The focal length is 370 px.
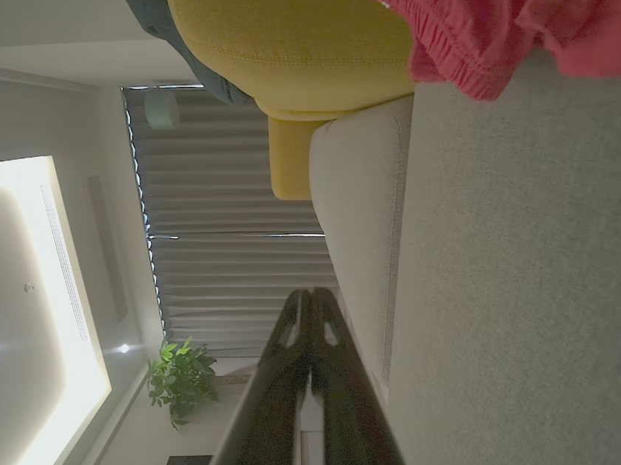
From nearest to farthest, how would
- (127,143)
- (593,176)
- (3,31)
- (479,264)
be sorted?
(593,176) < (479,264) < (3,31) < (127,143)

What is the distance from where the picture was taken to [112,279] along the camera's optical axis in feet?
12.111

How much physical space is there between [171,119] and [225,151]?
653mm

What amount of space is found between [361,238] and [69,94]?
3.443 m

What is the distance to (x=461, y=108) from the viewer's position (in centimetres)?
25.5

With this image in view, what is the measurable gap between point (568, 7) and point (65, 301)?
3.310 m

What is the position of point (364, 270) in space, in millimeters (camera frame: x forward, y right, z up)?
(735, 108, -78)

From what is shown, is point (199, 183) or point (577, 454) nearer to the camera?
point (577, 454)

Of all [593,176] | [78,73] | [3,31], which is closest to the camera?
[593,176]

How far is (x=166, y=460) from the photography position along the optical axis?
2811 mm

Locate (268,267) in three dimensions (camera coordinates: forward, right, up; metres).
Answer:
(4.015, -0.459, -0.393)

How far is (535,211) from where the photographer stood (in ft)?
0.580

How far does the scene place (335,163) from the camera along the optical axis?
1175 mm

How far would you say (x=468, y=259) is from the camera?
239mm

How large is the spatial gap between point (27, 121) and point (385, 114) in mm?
2984

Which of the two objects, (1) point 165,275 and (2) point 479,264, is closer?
(2) point 479,264

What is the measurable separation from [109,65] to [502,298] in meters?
2.772

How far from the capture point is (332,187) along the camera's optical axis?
1.221 meters

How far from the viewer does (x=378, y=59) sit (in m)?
0.512

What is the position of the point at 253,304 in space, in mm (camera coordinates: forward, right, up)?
(4120, -654, -831)

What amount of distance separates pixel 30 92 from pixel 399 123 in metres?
3.110

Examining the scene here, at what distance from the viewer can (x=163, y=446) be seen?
2947 mm

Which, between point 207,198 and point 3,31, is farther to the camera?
point 207,198
